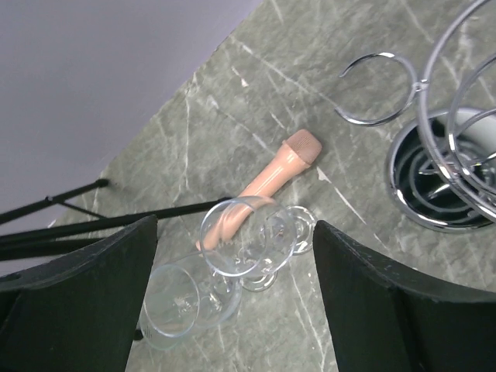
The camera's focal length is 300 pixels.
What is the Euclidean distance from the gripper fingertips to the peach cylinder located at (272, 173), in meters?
0.263

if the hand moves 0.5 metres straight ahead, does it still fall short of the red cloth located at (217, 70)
not in the image

